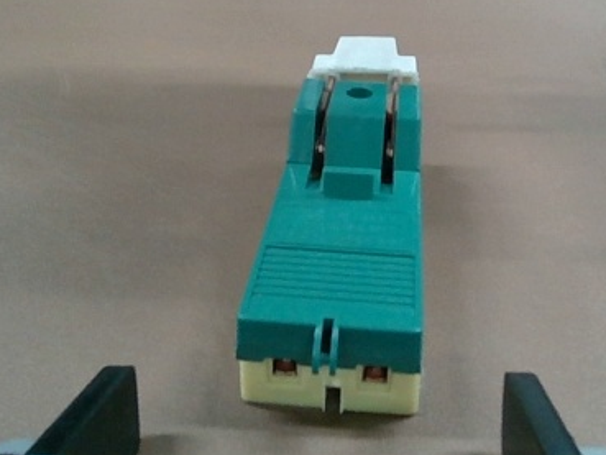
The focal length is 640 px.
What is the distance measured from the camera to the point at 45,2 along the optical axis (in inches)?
18.00

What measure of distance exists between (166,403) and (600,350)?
0.119m

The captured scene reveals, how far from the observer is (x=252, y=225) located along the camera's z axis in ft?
0.753

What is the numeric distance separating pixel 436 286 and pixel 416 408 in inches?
2.00

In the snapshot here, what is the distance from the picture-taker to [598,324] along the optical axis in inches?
7.30

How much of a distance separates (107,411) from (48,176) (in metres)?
0.144

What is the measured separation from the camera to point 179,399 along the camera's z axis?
168 mm

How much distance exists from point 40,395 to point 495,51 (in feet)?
1.030

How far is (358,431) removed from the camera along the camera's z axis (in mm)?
158

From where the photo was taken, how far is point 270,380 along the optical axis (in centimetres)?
16.0

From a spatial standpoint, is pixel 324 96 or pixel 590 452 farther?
pixel 324 96

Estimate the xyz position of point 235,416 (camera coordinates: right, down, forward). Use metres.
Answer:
(-0.016, 0.046, 0.163)

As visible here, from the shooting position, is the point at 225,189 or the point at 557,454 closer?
the point at 557,454

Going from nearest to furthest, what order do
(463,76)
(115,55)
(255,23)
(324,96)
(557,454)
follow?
(557,454), (324,96), (463,76), (115,55), (255,23)

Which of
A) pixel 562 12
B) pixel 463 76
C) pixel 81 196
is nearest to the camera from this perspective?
pixel 81 196

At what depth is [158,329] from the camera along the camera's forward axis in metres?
0.189

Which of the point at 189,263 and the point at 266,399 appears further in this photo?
the point at 189,263

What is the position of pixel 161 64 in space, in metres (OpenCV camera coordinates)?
(-0.079, -0.092, 0.358)

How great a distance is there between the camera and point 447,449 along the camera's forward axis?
6.05 inches

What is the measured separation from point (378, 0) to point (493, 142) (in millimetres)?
231

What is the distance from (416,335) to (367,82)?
0.102 meters

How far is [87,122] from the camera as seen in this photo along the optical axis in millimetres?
299

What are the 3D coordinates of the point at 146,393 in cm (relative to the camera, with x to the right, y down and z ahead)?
(-3.9, 4.2, 17.0)
